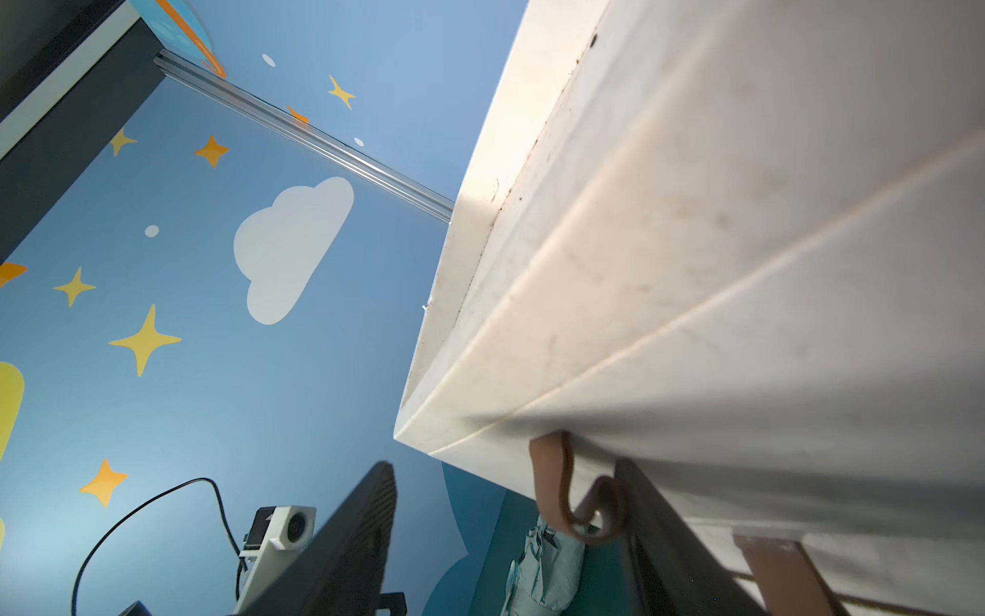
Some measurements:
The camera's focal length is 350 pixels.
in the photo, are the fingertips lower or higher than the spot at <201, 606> The fingertips are higher in the photo.
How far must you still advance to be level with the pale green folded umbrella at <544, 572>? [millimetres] About 139 mm, forward only.
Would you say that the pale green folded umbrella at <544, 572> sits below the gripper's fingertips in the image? Yes.
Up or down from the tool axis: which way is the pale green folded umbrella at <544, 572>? Shift down.
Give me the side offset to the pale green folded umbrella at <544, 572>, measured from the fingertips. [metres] About 0.048 m to the right.
